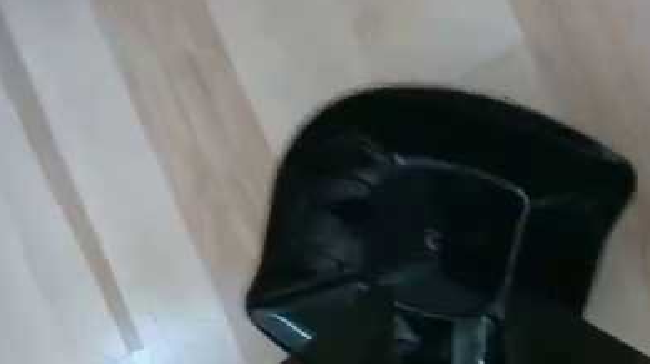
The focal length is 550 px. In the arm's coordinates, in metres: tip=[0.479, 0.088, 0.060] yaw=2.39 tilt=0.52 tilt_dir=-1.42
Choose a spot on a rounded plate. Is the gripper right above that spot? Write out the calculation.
Rounded plate: pixel (438, 273)
Spot straight below the gripper: (483, 289)
Error right in the image: about -0.010 m
Error up in the image: about 0.004 m
Image right, in the arm's axes = (cos(yaw), sin(yaw)) = (cos(2.39), sin(2.39)) = (-0.731, 0.683)
Image up, in the arm's axes = (-sin(yaw), cos(yaw)) = (-0.683, -0.731)
Move = error right * image right + error up * image up = -0.010 * (-0.731, 0.683) + 0.004 * (-0.683, -0.731) = (0.005, -0.010) m
New position = tip + move = (0.479, 0.088) + (0.005, -0.010) = (0.484, 0.078) m
Distance to move = sqrt(0.005^2 + (-0.010)^2) = 0.011 m
Lined up (within 0.02 m)? 0.011 < 0.02, so yes
